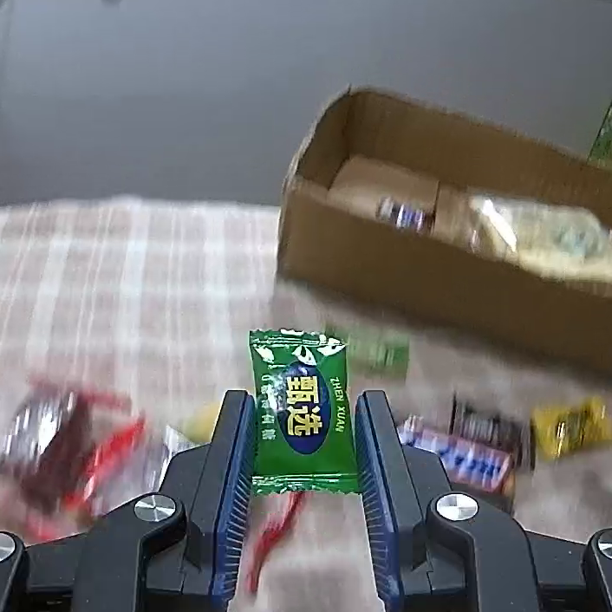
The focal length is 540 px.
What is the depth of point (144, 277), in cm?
29.5
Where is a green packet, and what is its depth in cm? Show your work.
Pixel: (298, 367)
Edges: (302, 332), (305, 490)
Span in the image = sqrt((305 - 302)^2 + (490 - 332)^2) = 158 px
Real span ≈ 3.9 cm
Distance = focal length * real span / span in the image = 540 * 3.9 / 158 = 13.3 cm
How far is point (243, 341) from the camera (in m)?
0.273
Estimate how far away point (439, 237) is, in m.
0.259
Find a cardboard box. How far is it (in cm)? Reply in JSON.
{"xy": [370, 148], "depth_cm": 41.7}
